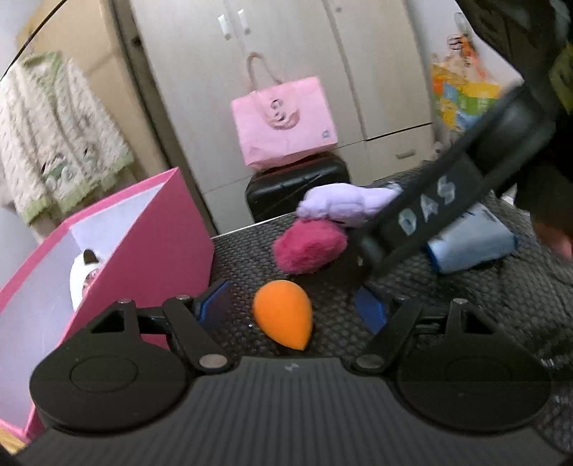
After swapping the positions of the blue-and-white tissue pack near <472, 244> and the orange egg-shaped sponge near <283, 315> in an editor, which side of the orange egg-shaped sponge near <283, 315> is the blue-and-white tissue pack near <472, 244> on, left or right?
Left
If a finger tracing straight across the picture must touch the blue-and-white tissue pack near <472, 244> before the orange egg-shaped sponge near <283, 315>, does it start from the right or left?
Right
